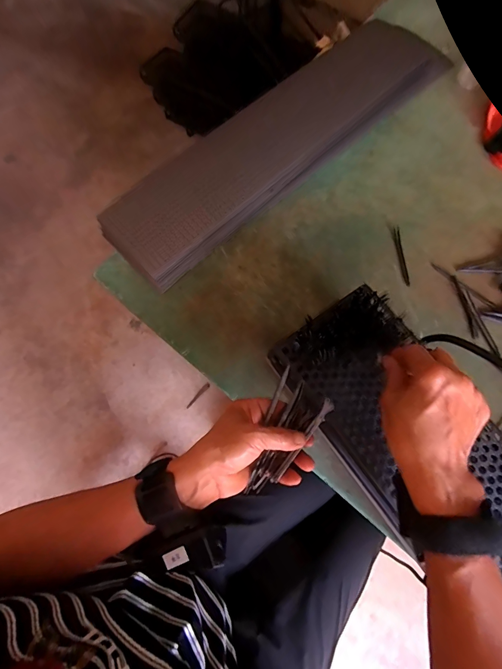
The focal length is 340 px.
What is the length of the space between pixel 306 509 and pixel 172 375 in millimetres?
677

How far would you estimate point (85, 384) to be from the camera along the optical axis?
102.0 centimetres

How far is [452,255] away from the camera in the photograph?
50.5 cm

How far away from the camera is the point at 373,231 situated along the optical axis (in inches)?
20.37

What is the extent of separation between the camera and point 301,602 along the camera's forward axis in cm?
41.4

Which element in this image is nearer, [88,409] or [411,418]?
[411,418]

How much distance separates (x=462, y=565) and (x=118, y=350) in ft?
3.414

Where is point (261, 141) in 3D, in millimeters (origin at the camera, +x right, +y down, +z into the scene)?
(17, -301, 527)

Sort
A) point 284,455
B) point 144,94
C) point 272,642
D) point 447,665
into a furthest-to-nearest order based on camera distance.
point 144,94 > point 272,642 > point 284,455 > point 447,665

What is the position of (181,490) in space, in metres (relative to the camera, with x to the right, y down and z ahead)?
(-0.060, 0.134, 0.289)

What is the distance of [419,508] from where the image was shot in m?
0.244

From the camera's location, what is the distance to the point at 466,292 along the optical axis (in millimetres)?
488

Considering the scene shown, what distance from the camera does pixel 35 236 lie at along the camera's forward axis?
123.8cm

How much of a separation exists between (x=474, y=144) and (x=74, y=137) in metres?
1.514

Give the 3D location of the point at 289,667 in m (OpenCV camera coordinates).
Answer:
(0.044, 0.378, 0.383)

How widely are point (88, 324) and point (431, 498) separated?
1090 mm

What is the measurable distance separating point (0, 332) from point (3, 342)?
0.153 ft

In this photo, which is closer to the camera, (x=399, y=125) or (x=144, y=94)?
(x=399, y=125)

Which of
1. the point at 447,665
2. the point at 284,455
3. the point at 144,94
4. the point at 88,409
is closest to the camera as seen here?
the point at 447,665

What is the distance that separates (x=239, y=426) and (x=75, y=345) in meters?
0.958

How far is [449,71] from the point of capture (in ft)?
1.986

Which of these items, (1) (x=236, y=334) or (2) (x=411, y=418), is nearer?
(2) (x=411, y=418)

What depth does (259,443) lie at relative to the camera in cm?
29.7
